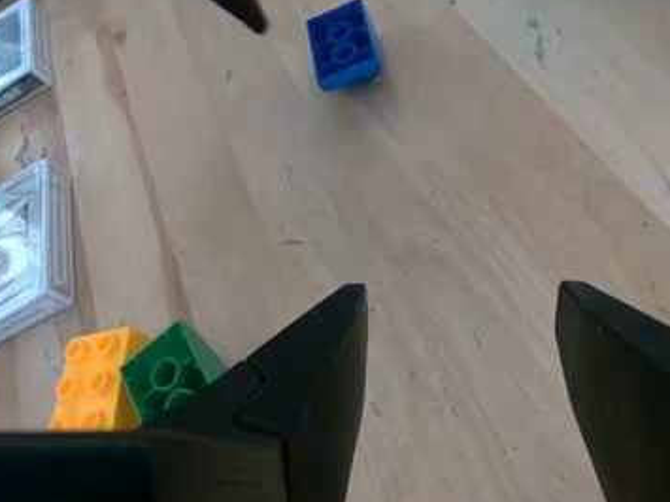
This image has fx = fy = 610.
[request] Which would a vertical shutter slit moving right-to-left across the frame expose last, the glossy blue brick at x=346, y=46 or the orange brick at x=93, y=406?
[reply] the orange brick
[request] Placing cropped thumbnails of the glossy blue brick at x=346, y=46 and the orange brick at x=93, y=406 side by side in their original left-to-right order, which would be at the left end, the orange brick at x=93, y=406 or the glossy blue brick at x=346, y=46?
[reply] the orange brick
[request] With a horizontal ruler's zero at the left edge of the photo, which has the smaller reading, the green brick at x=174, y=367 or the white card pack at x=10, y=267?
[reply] the white card pack
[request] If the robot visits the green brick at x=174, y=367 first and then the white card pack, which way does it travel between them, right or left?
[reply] left
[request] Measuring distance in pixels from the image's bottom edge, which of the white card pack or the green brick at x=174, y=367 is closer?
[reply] the green brick
